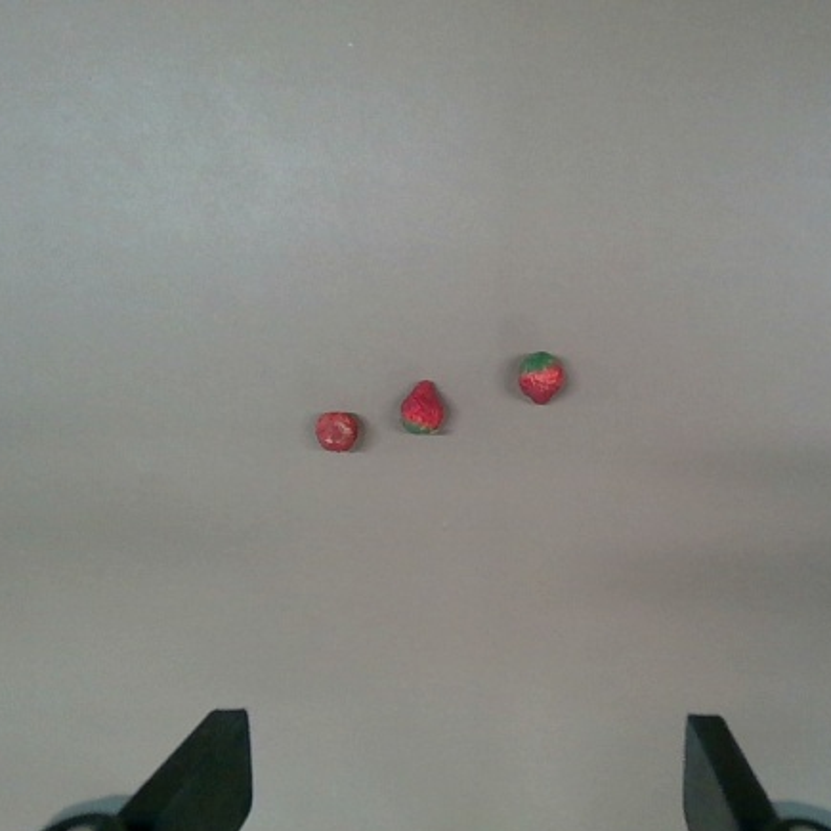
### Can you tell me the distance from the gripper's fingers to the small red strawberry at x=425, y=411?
39.0 cm

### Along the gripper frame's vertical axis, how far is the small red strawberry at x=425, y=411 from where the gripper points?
up by 5.2 cm

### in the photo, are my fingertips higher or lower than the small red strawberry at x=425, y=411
lower

